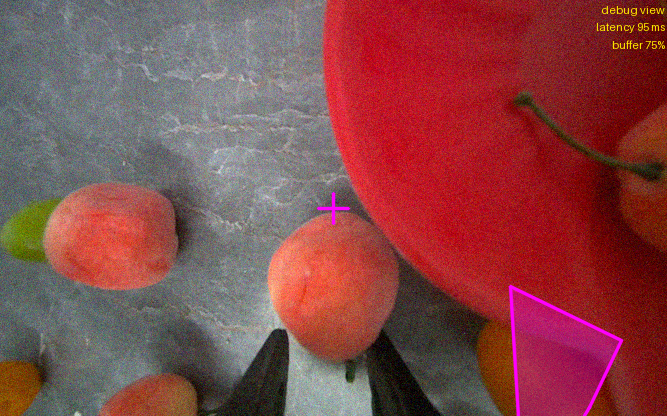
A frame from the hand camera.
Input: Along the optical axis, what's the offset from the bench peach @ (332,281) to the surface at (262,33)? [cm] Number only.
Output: 4.0
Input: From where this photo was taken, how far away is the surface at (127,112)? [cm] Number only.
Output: 11.8
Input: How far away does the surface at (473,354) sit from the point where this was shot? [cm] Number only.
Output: 8.9
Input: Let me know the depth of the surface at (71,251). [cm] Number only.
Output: 8.2
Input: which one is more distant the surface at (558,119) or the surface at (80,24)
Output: surface at (80,24)
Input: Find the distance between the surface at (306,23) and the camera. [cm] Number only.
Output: 9.5
